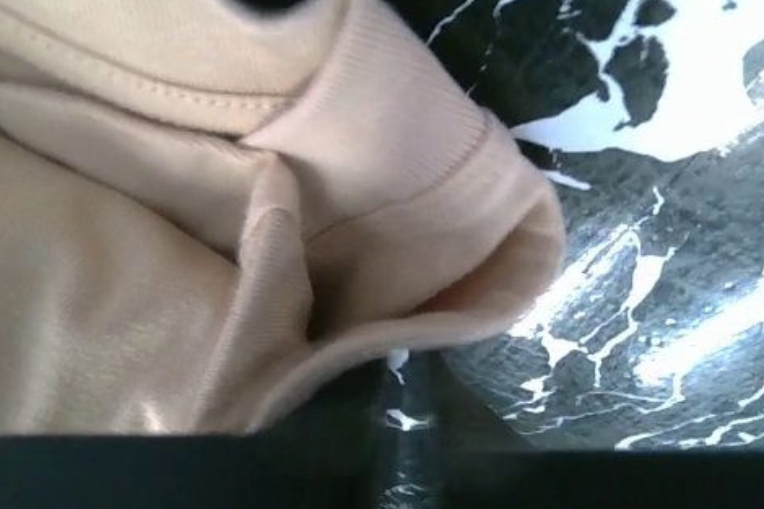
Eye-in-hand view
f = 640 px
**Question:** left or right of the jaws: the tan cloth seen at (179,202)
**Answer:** Left

